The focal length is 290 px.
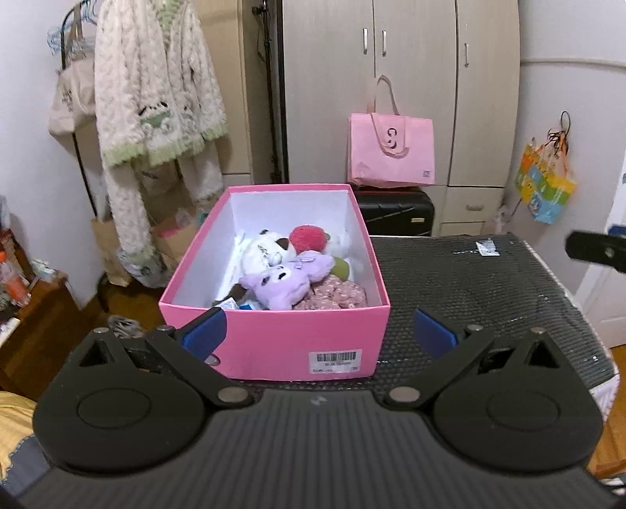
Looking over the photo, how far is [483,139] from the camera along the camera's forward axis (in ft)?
3.523

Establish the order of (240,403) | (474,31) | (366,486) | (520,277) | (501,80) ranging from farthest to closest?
1. (501,80)
2. (474,31)
3. (520,277)
4. (240,403)
5. (366,486)

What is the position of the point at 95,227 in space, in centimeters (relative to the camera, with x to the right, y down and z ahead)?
(-101.3, -6.7, 106.0)

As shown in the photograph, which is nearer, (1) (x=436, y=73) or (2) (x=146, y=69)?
(2) (x=146, y=69)

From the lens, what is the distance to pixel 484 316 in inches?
13.83

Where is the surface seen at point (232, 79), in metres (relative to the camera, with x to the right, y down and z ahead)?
(-0.345, -0.664, 1.032)

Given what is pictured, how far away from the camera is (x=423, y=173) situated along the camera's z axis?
994 mm

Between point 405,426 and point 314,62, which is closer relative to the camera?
point 405,426

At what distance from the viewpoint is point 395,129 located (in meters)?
0.983

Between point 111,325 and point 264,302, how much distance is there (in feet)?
3.918

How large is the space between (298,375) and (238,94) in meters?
1.127

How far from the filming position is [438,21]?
0.822 m

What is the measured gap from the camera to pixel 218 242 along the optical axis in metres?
0.407

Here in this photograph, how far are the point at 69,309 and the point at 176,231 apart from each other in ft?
1.743

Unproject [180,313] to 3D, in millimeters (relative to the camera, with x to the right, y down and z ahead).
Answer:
(-118, 62, 230)

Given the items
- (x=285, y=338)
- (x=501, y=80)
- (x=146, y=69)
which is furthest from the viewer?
(x=501, y=80)

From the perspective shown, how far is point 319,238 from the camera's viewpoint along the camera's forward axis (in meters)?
0.419

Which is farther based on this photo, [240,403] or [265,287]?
[265,287]

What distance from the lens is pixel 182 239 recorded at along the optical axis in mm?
1018

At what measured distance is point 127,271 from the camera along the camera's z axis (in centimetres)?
108.5

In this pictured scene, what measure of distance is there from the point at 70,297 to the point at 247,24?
124.4 centimetres

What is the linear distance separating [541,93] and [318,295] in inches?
49.45

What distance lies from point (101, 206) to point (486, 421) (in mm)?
1462
